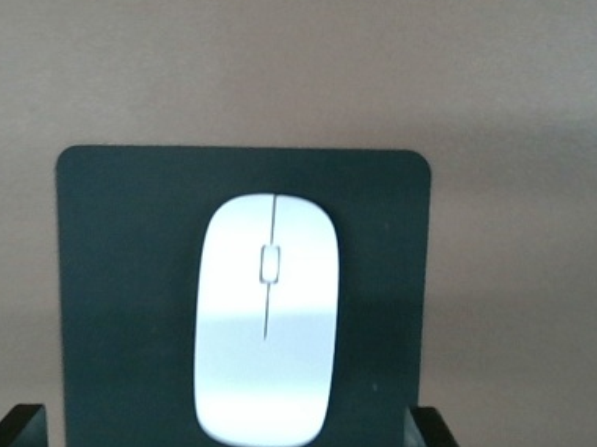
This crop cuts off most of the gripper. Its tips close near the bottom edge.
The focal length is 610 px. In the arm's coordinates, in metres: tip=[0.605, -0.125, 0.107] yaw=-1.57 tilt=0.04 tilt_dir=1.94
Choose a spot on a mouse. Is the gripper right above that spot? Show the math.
Mouse: pixel (266, 320)
Spot straight below the gripper: (247, 337)
Gap right in the picture ≈ 0.008 m
Gap up in the picture ≈ 0.008 m
Picture right, in the arm's axes = (cos(yaw), sin(yaw)) = (cos(-1.57), sin(-1.57)) = (0.001, -1.000)
Picture up, in the arm's axes = (-sin(yaw), cos(yaw)) = (1.000, 0.001)
Move = gap right × picture right + gap up × picture up = 0.008 × (0.001, -1.000) + 0.008 × (1.000, 0.001) = (0.008, -0.008) m
New position = tip + move = (0.605, -0.125) + (0.008, -0.008) = (0.613, -0.133) m
Length of the move = √(0.008² + (-0.008)²) = 0.011 m
Lined up (within 0.02 m)? 0.011 < 0.02, so yes
